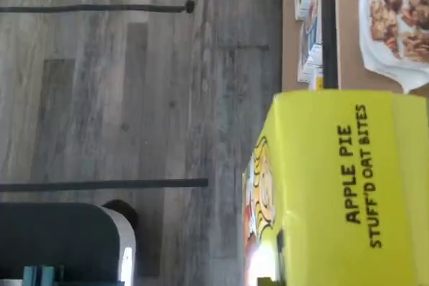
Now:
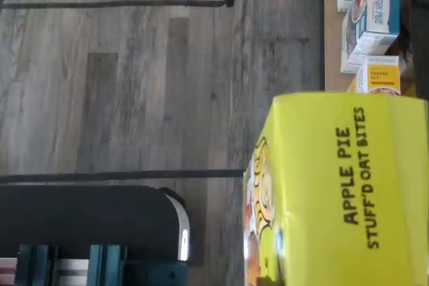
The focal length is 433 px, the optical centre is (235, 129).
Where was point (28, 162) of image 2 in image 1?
out of view
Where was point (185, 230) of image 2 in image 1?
[128, 247]
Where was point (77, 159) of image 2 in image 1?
[31, 168]
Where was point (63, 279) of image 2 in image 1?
out of view
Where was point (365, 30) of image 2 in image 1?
[315, 42]
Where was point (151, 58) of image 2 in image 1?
[109, 65]
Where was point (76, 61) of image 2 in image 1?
[32, 67]
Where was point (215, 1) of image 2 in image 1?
[175, 7]
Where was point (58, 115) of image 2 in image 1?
[13, 124]
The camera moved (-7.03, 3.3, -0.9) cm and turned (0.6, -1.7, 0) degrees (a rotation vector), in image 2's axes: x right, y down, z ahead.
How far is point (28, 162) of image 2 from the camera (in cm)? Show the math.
In image 1: out of view, so can't triangulate
Estimated depth ≈ 108.3 cm
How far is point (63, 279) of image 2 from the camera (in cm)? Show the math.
In image 1: out of view, so can't triangulate
Estimated depth ≈ 66.2 cm
